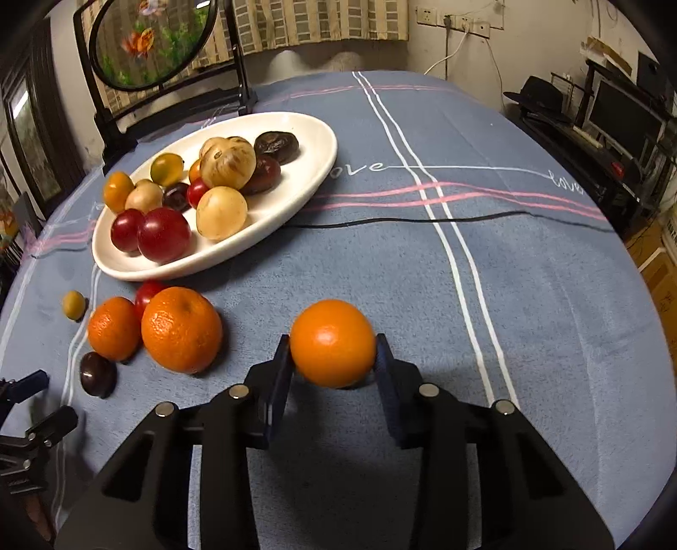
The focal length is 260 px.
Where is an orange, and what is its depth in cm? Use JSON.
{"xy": [332, 340], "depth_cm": 10.0}
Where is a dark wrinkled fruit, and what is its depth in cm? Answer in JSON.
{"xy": [280, 146], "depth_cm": 22.0}
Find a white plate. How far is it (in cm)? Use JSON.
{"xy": [278, 209], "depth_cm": 14.7}
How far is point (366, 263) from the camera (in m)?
0.16
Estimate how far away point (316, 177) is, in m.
0.16
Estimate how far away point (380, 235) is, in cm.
16.8
